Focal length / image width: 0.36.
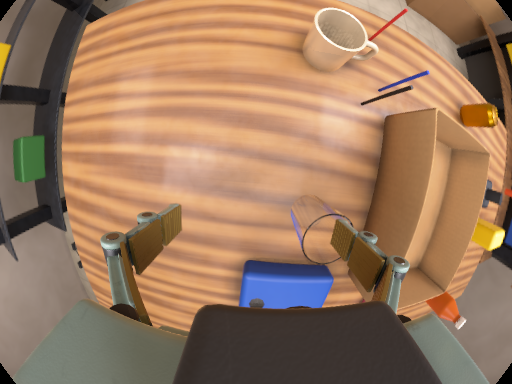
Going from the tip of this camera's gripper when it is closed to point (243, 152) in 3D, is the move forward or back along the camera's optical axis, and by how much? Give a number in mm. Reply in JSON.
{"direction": "forward", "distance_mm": 89}

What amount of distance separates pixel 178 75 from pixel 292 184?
0.276 meters

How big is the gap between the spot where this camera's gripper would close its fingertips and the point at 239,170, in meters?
0.124

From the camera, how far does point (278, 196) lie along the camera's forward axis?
0.308 metres

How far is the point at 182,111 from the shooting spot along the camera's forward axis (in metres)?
0.275

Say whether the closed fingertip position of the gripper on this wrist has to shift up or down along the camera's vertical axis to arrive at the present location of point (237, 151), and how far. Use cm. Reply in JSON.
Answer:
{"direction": "up", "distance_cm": 10.2}

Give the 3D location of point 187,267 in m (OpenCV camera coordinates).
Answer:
(-0.142, 0.157, 0.345)

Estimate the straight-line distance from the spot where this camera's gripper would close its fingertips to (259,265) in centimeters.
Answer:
14.6

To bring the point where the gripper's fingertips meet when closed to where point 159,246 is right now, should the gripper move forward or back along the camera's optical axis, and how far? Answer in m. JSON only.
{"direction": "back", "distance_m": 0.055}

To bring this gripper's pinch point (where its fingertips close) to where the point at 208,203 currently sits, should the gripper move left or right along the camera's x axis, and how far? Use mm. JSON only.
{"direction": "left", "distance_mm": 84}

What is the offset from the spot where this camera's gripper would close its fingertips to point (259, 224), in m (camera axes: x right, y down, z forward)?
(0.003, 0.019, 0.118)

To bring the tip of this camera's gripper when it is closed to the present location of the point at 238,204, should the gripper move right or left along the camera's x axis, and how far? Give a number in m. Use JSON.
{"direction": "left", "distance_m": 0.032}

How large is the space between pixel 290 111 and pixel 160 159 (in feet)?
0.773

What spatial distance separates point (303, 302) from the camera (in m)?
0.299

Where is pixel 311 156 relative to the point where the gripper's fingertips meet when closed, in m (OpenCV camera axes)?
(0.088, -0.096, 0.090)

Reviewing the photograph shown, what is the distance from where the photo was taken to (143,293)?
37.2 centimetres

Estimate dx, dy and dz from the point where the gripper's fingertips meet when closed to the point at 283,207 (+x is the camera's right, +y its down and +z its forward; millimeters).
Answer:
(44, -11, 110)

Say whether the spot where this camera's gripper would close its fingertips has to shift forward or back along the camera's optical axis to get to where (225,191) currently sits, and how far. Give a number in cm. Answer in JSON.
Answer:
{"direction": "forward", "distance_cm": 10.5}

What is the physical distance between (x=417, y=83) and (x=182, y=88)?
48.6 centimetres

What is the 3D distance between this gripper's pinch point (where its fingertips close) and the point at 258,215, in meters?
0.114
